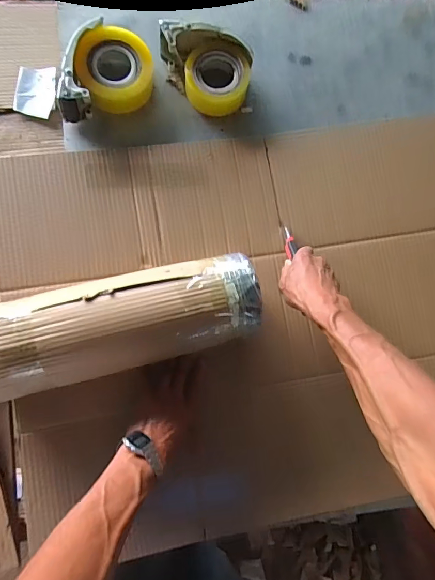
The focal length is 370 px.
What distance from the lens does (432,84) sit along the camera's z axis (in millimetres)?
690

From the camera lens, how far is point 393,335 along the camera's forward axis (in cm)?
65.7

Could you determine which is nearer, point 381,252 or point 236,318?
point 236,318

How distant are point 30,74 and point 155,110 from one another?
0.207 metres

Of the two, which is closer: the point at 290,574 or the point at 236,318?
the point at 236,318

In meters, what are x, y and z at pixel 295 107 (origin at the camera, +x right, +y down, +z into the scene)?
(0.140, -0.329, 0.670)

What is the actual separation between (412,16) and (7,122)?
2.477ft

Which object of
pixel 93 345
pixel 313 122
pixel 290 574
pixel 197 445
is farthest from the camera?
pixel 290 574

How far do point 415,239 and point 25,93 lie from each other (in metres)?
0.710

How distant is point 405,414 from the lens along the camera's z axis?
13.21 inches

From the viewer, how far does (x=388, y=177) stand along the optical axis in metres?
0.675

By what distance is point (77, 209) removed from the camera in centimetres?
60.2

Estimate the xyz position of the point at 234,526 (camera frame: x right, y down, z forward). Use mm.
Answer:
(27, 381, 598)

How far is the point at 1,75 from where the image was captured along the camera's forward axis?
0.607 meters

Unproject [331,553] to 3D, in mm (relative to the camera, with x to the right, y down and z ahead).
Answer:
(407, 939, 1320)

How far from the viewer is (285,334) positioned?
635 millimetres

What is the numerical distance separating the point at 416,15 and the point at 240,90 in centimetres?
38.4

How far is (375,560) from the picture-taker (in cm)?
134.8

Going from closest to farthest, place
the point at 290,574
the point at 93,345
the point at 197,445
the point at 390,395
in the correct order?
the point at 390,395 < the point at 93,345 < the point at 197,445 < the point at 290,574

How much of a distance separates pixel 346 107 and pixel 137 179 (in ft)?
1.325

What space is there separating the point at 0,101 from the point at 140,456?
598 mm

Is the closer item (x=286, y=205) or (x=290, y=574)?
(x=286, y=205)

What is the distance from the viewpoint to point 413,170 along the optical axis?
2.256 ft
